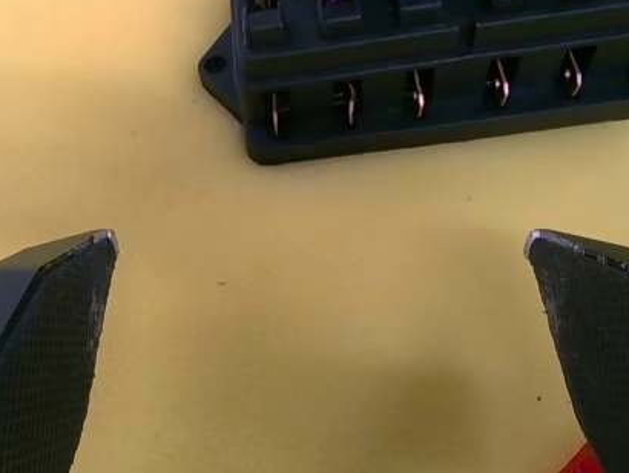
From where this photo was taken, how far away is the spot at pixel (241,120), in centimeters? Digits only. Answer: 14.8
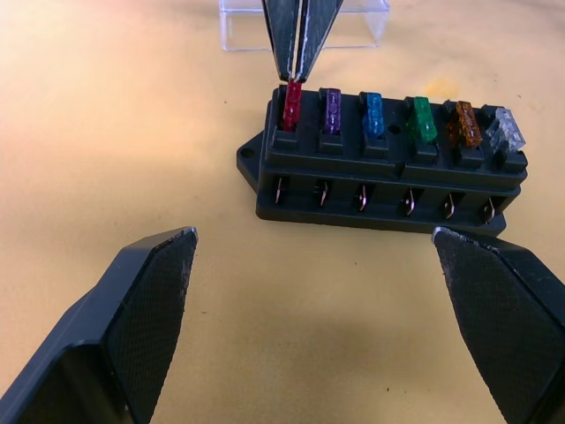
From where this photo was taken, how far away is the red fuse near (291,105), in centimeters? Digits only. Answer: 13.1
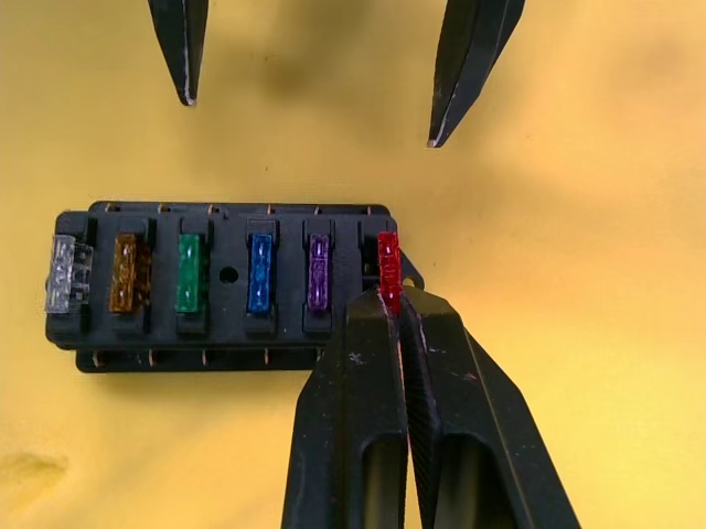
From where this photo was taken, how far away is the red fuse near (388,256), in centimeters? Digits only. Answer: 10.8
